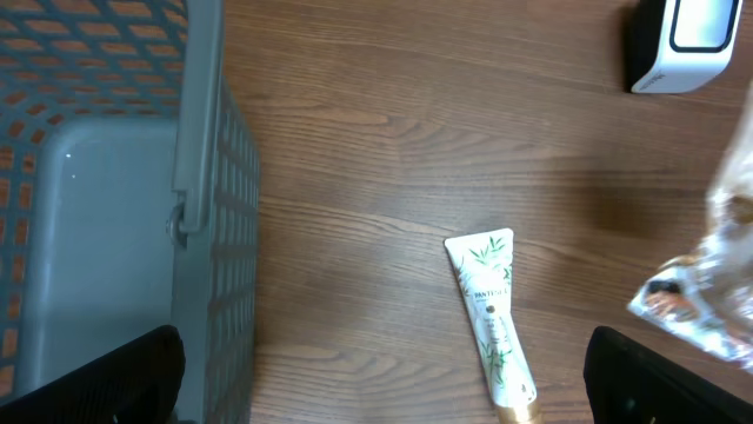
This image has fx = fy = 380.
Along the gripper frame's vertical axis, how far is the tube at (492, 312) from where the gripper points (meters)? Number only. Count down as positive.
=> 0.211
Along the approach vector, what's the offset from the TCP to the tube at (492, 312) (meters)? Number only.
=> 0.257
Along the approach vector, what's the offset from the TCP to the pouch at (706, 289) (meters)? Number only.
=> 0.177
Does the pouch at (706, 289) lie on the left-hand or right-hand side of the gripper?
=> right
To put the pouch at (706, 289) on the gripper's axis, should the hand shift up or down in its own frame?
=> down
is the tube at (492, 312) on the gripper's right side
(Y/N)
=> Y
